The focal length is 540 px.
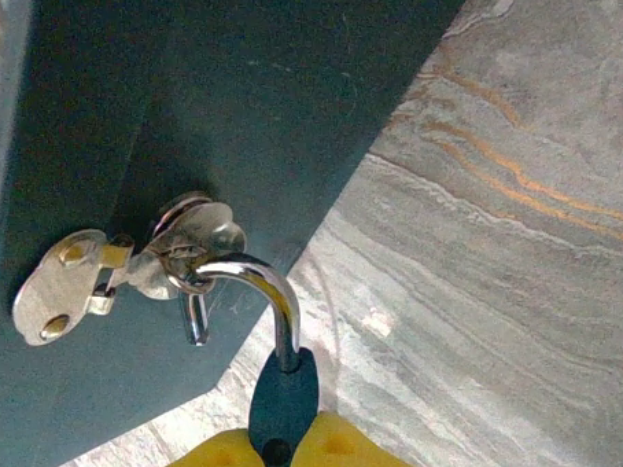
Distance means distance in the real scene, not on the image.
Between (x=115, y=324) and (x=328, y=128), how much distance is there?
0.164ft

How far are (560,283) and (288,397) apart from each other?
0.05 meters

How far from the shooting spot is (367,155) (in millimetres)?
112

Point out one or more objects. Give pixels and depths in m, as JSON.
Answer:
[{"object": "padlock", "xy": [281, 393], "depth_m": 0.088}]

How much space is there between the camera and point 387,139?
108 mm

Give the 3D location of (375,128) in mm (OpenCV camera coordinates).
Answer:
(12, -20, 106)

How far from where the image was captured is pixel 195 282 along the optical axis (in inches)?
3.26

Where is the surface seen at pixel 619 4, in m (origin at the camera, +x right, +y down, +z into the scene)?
(0.044, -0.033, 0.081)

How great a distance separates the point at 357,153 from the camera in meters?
0.11

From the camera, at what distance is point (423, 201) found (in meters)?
0.11

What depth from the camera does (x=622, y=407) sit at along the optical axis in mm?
90

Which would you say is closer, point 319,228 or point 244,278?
point 244,278

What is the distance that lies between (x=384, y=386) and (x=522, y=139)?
0.195 ft

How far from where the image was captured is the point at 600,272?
3.49 inches

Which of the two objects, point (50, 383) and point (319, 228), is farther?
point (319, 228)

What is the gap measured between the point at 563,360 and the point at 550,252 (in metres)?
0.02

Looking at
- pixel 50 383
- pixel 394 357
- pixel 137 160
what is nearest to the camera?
pixel 137 160

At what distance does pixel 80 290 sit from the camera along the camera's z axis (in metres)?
0.07
